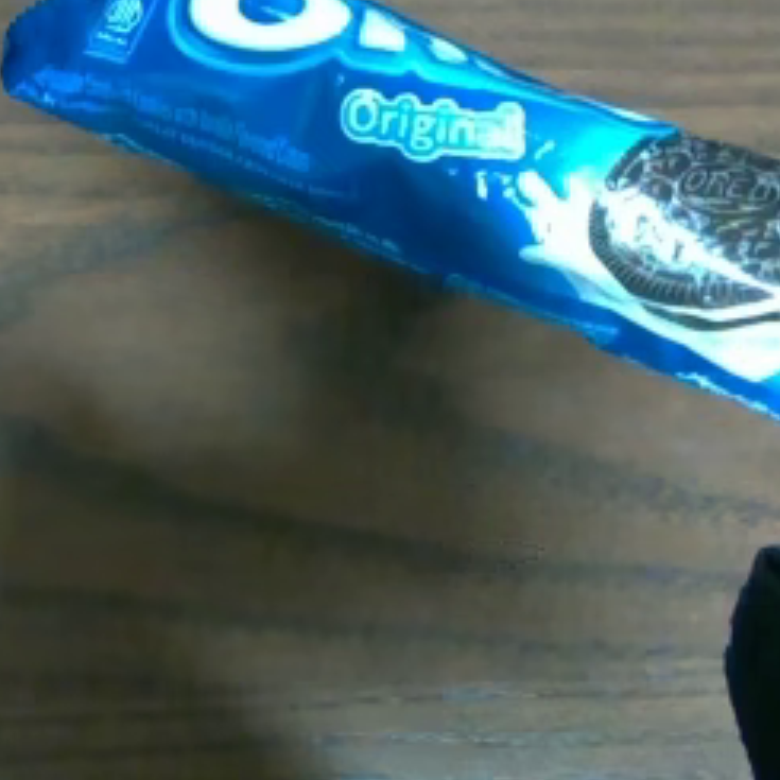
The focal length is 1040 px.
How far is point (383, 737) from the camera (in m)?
0.180
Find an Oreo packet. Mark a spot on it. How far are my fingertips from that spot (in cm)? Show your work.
Where the fingertips would meet: at (236, 604), depth ≈ 9.5 cm
Oreo packet: at (765, 281), depth ≈ 16.6 cm
Forward = object depth − fingertip depth = 16.6 − 9.5 = 7.1 cm
Right of the fingertips ≈ 8.5 cm
Down from the fingertips ≈ -2.7 cm
Distance = √(forward² + right² + down²) = √(7.1² + 8.5² + (-2.7)²) = 11.4 cm
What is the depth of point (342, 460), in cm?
19.7
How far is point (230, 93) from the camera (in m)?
0.185
